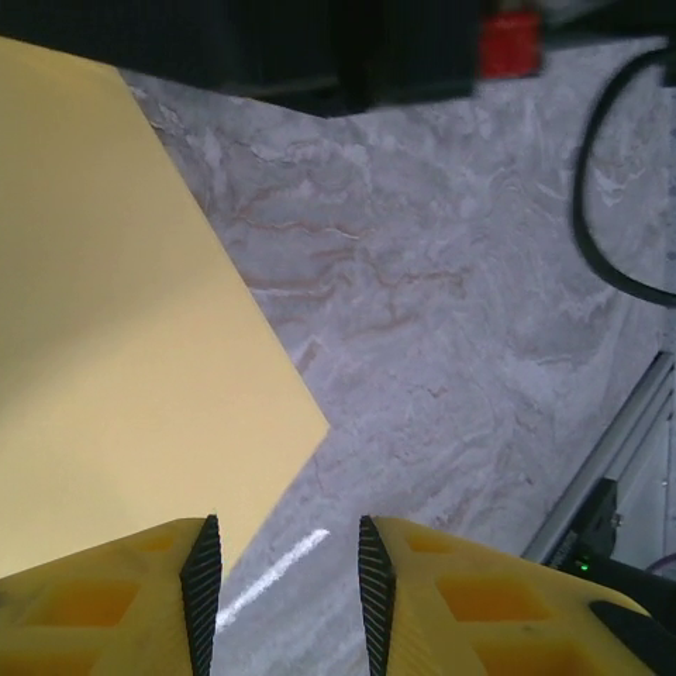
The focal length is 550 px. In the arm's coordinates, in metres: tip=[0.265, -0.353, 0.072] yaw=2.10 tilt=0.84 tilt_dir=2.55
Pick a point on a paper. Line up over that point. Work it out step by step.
Paper: at (59, 376)
Spot straight below the gripper: (117, 462)
Gap right in the picture ~ -0.013 m
Gap up in the picture ~ 0.023 m
Picture right, in the arm's axes = (cos(yaw), sin(yaw)) = (cos(2.10), sin(2.10)) = (-0.505, 0.863)
Picture up, in the arm's axes = (-sin(yaw), cos(yaw)) = (-0.863, -0.505)
Move = gap right * picture right + gap up * picture up = -0.013 * (-0.505, 0.863) + 0.023 * (-0.863, -0.505) = (-0.013, -0.023) m
Goal = tip + move = (0.265, -0.353) + (-0.013, -0.023) = (0.252, -0.376) m
Length of the move = sqrt((-0.013)**2 + (-0.023)**2) = 0.026 m
Lined up to begin with (within 0.02 m)? 0.026 >= 0.02, so no
